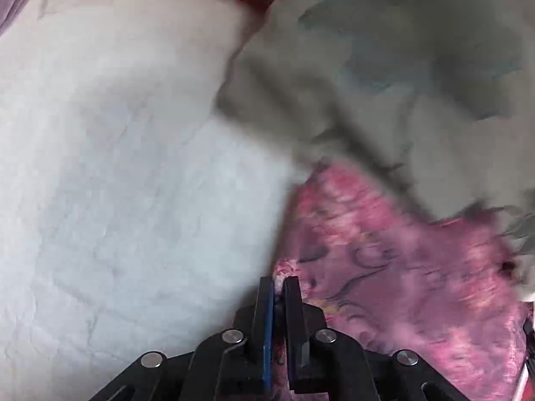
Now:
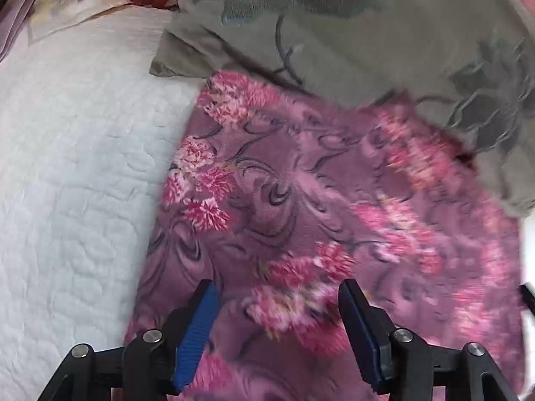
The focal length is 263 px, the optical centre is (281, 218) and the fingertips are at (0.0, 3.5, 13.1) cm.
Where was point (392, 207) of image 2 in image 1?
[457, 336]
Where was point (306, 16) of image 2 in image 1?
[439, 101]
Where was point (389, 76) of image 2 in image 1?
[486, 185]
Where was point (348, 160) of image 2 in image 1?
[440, 298]
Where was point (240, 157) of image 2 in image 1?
[344, 297]
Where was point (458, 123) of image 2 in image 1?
[516, 231]
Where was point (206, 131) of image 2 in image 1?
[308, 253]
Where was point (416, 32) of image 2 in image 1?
[526, 148]
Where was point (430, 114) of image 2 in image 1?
[500, 223]
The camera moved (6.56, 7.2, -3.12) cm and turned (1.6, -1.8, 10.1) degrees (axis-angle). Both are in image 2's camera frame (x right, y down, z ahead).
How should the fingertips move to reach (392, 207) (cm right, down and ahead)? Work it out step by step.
Same point in image 1: (457, 336)
Lens distortion: too large to triangulate
Depth ≈ 17.2 cm
Right of the camera ≈ 7.8 cm
Down from the camera ≈ -0.8 cm
Offset = (right, down, depth) − fingertips = (7.8, -0.8, 17.2) − (0.0, 3.5, 13.1) = (7.8, -4.3, 4.1) cm
Would closing now pinch that exact spot? no
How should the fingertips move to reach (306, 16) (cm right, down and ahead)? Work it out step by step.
Same point in image 1: (439, 101)
Lens distortion: too large to triangulate
Depth ≈ 15.2 cm
Right of the camera ≈ 1.8 cm
Down from the camera ≈ -15.0 cm
Offset = (right, down, depth) − fingertips = (1.8, -15.0, 15.2) − (0.0, 3.5, 13.1) = (1.8, -18.5, 2.1) cm
Would closing now pinch that exact spot? no
